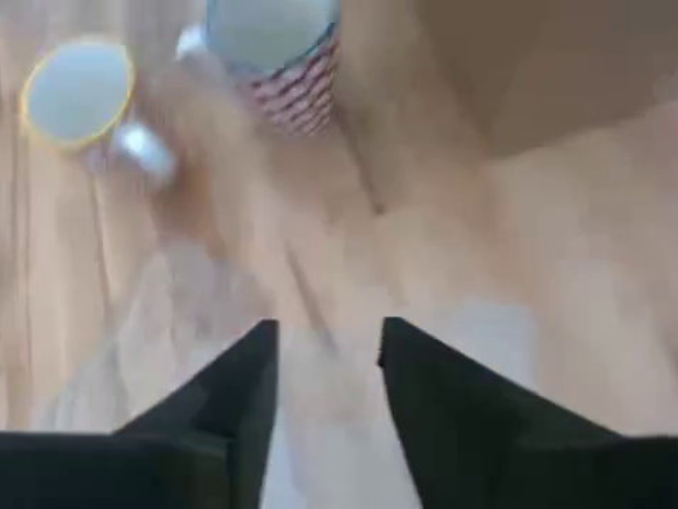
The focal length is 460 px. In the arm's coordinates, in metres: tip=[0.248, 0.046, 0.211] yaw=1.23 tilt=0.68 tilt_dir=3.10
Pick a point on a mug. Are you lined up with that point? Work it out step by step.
Mug: pixel (270, 37)
Spot straight below the gripper: (377, 372)
Gap right in the picture: about -0.051 m
Gap up in the picture: about 0.208 m
Picture right, in the arm's axes = (cos(yaw), sin(yaw)) = (cos(1.23), sin(1.23)) = (0.334, 0.942)
Picture up, in the arm's axes = (-sin(yaw), cos(yaw)) = (-0.942, 0.334)
Move = gap right * picture right + gap up * picture up = -0.051 * (0.334, 0.942) + 0.208 * (-0.942, 0.334) = (-0.213, 0.021) m
Target = tip + move = (0.248, 0.046) + (-0.213, 0.021) = (0.035, 0.067) m
Distance to move = sqrt((-0.213)^2 + 0.021^2) = 0.214 m
Lined up (within 0.02 m)? 0.214 >= 0.02, so no
